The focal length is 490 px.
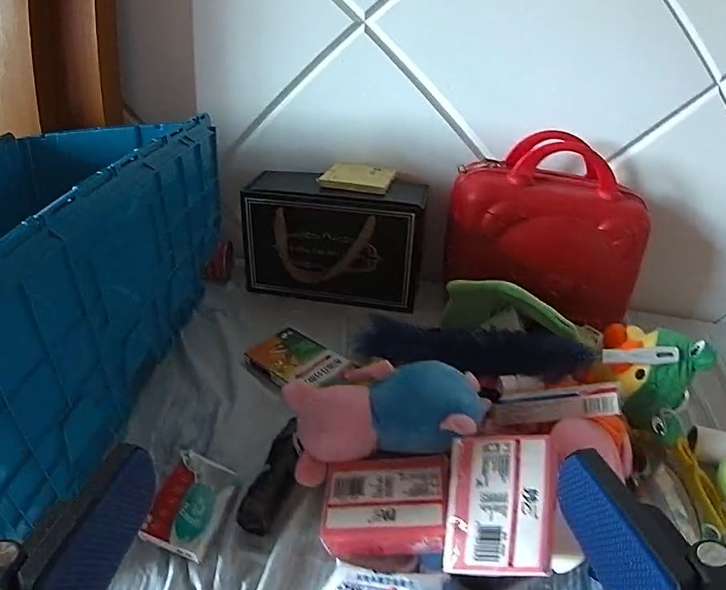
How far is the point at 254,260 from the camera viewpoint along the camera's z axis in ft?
2.580

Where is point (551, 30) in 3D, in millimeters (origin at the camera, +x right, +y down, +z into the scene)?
(292, -407, 642)

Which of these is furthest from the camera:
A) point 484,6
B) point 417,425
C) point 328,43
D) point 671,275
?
point 671,275

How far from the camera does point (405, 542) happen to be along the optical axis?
0.395 meters

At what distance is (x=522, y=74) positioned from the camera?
68.9 centimetres

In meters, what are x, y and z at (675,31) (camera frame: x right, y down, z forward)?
(0.501, -0.424, 0.590)

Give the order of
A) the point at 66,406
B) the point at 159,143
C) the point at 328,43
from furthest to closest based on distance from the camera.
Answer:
1. the point at 328,43
2. the point at 159,143
3. the point at 66,406

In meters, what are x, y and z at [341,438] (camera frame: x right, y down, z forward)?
(-0.020, 0.135, 0.453)

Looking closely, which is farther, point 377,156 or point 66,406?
point 377,156

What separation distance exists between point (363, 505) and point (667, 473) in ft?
1.056

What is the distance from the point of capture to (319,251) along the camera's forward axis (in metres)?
0.749

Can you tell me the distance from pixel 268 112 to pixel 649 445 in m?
0.755

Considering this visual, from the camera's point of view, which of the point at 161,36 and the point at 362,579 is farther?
the point at 161,36

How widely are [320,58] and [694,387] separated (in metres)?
0.789

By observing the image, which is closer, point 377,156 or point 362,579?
point 362,579

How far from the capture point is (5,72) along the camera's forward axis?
649 mm

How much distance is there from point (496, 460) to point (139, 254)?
39.1cm

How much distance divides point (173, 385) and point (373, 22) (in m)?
0.614

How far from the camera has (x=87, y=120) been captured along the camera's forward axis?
73.0cm

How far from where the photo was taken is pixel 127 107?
821 mm

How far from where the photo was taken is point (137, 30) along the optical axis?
739 mm

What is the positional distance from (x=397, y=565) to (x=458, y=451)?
129 millimetres

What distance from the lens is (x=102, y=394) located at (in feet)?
1.338
